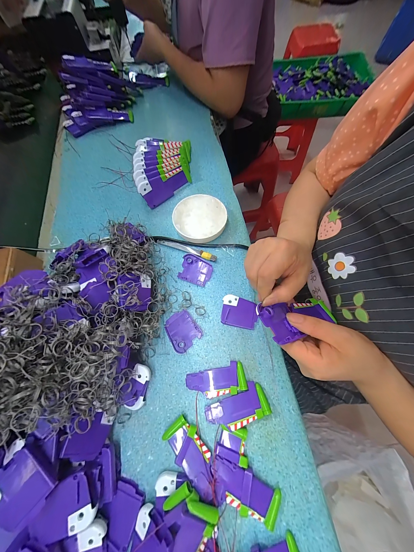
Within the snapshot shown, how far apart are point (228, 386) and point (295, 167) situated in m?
1.44

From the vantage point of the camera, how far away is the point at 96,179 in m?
0.43

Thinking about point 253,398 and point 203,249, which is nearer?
point 253,398

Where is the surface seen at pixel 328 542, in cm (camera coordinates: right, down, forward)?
(14.6, 32.2, 21.5)

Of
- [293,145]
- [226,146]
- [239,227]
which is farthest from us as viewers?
[293,145]

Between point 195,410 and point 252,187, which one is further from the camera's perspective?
point 252,187

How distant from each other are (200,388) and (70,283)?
26.0 centimetres

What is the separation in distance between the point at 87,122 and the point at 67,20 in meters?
0.23

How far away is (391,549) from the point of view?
0.46 metres

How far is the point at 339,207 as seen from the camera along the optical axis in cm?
23.7

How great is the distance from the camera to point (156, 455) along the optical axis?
0.827ft

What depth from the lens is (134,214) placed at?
395mm

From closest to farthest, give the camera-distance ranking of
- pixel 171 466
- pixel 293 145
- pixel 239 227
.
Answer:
pixel 171 466
pixel 239 227
pixel 293 145

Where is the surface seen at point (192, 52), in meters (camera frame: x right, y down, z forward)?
(-0.037, -0.567, 0.452)

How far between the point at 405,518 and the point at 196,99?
1.25 m

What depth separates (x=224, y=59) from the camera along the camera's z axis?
1.313 ft

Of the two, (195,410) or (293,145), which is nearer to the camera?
(195,410)

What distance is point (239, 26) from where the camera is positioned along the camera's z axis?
37.2 cm

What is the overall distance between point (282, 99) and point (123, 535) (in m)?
1.44

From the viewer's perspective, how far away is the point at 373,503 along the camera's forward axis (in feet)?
1.59

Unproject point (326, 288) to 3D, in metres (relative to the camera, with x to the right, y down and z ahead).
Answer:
(0.176, 0.019, 0.263)

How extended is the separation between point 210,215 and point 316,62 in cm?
128.0

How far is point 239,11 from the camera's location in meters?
0.35
